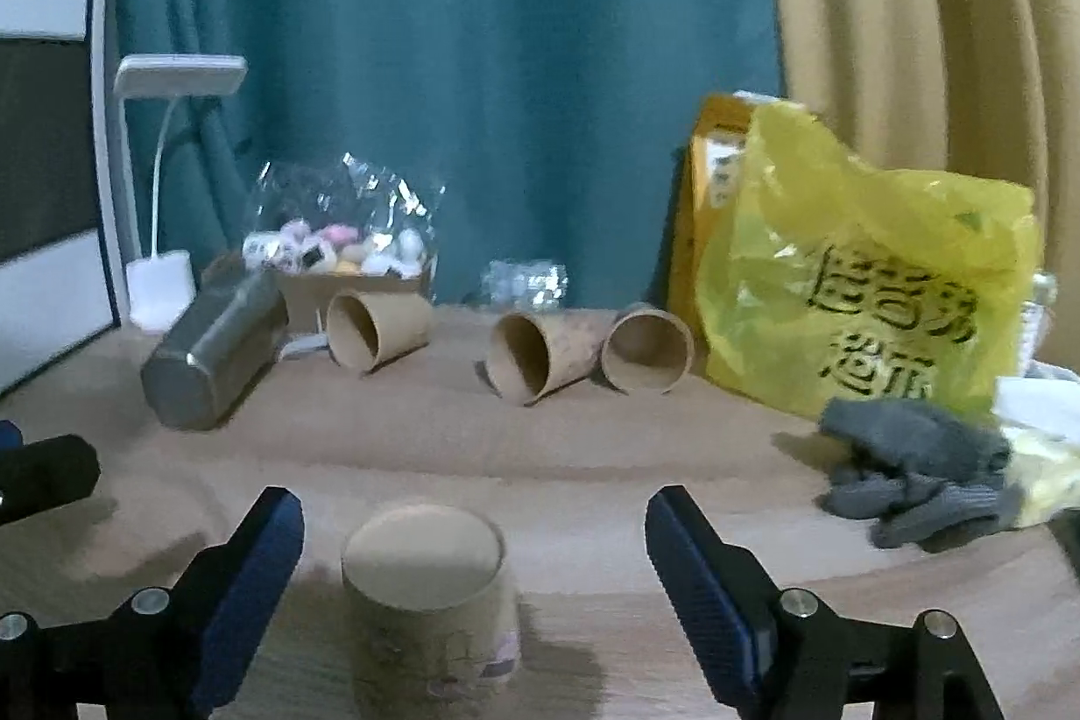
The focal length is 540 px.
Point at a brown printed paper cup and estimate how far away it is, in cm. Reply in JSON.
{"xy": [357, 313], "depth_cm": 49.2}
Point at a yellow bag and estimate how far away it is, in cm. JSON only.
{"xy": [843, 277], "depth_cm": 36.9}
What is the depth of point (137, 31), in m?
0.489
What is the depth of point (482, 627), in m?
0.148
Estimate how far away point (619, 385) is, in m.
0.440
